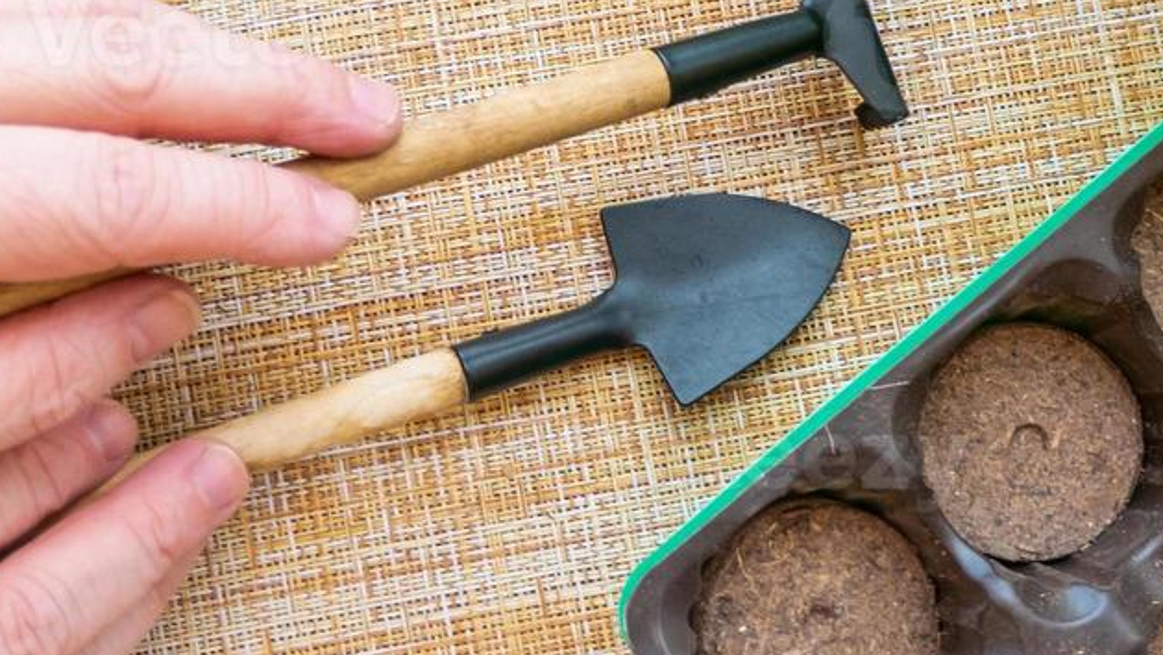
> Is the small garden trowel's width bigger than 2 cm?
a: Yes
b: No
a
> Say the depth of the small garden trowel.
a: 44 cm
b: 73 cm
a
